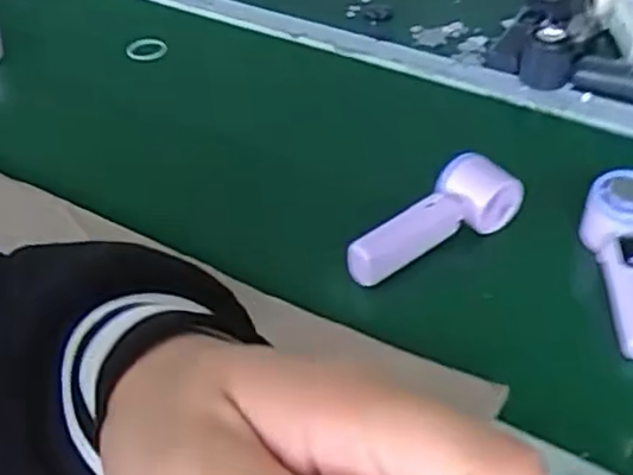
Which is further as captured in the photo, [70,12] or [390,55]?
[70,12]

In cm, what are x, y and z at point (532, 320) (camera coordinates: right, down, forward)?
(28.3, 10.8, 97.1)

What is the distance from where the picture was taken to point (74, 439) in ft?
0.799

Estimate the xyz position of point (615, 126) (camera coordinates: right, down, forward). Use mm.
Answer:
(318, -118, 784)

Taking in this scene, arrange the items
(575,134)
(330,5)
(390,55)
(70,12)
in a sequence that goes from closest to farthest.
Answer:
(575,134), (390,55), (330,5), (70,12)

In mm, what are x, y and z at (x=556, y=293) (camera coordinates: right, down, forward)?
(315, 74, 971)

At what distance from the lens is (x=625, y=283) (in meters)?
0.584

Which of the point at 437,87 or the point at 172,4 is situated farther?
the point at 172,4

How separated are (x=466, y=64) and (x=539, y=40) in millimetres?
95

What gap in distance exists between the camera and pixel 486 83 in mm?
850

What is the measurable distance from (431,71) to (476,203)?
0.288 m

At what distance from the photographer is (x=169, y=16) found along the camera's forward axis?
1.081 m

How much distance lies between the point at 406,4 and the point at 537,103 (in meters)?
0.251

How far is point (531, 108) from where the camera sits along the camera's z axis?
82.9cm

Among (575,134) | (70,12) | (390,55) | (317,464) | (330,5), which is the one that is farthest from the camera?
(70,12)

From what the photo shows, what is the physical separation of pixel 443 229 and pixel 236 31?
49.6 centimetres

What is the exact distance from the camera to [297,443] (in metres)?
0.164

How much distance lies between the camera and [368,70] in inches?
36.25

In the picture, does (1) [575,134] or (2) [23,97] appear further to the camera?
(2) [23,97]

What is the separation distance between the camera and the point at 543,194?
904 millimetres

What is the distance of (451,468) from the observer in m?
0.146

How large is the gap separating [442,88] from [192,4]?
38.9 centimetres

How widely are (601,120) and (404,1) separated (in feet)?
1.089
